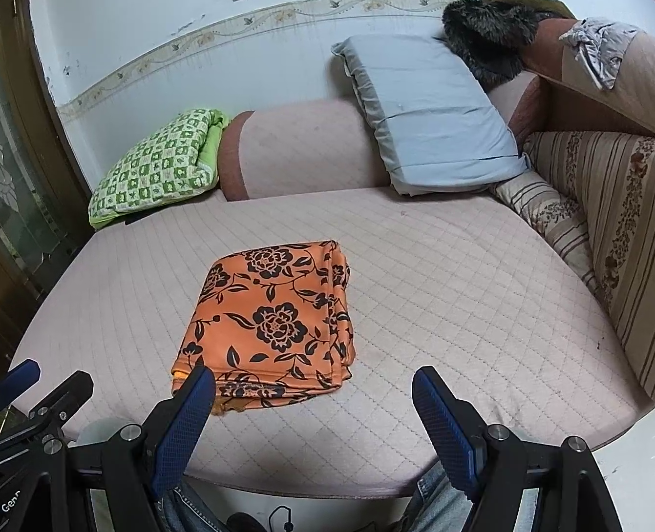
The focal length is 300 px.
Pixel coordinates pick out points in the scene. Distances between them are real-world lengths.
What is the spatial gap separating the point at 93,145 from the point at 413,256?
4.654 ft

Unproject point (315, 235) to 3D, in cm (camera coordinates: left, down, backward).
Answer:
(2.6, -6.6, -64.6)

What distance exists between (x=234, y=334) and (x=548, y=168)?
32.64 inches

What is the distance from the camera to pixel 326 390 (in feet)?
1.138

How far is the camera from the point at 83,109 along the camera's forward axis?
879 millimetres

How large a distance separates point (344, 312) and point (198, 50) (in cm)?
104.7

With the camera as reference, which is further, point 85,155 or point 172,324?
point 85,155

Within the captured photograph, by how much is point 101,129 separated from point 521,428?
163.3 centimetres

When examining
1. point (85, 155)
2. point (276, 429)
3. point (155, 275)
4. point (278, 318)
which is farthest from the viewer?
point (85, 155)

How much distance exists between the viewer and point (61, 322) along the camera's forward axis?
1.676 ft

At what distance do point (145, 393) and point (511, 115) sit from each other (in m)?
1.048

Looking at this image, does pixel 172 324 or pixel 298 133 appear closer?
pixel 172 324

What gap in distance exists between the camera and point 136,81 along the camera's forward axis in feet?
2.780

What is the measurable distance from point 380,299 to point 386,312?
2.9 cm

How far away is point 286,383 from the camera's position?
339 mm

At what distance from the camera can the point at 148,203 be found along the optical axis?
0.786 m

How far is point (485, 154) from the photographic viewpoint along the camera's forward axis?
63.4cm

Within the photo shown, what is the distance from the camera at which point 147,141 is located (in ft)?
2.694

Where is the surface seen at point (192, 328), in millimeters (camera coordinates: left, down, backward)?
(188, 86, -387)

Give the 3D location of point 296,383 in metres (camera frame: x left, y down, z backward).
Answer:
(0.036, 0.140, -0.342)

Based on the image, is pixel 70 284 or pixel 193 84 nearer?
pixel 70 284

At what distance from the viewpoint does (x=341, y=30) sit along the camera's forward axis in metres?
0.775

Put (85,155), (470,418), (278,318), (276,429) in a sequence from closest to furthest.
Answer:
(470,418), (276,429), (278,318), (85,155)
